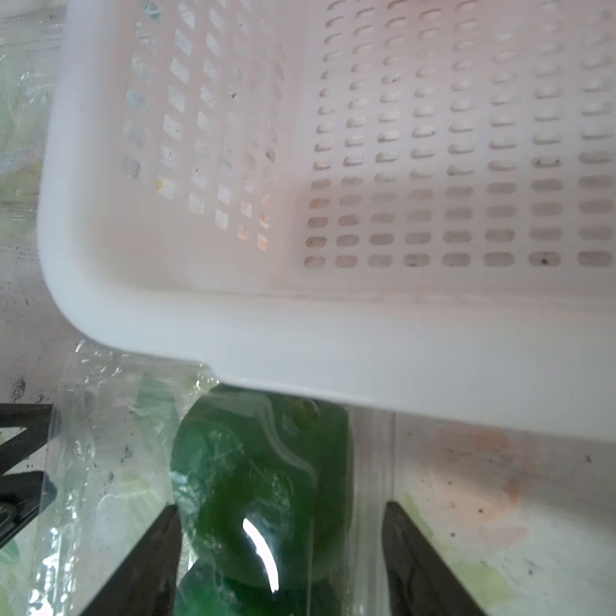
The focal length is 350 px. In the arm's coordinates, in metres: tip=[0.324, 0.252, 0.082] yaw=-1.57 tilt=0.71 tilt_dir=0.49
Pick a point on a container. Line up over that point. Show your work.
Container: at (436, 208)
Spot straight below the gripper: (337, 459)
Gap right in the image: about 0.048 m
Gap up in the image: about 0.107 m
Image right, in the arm's axes = (cos(yaw), sin(yaw)) = (cos(-1.57), sin(-1.57)) = (0.001, -1.000)
Image up, in the arm's axes = (-sin(yaw), cos(yaw)) = (1.000, 0.001)
Move = gap right * image right + gap up * image up = 0.048 * (0.001, -1.000) + 0.107 * (1.000, 0.001) = (0.107, -0.048) m
Target = tip + move = (0.324, 0.252) + (0.107, -0.048) = (0.431, 0.204) m
Distance to move = sqrt(0.107^2 + (-0.048)^2) = 0.117 m
Lined up to begin with (within 0.02 m)? 0.117 >= 0.02, so no
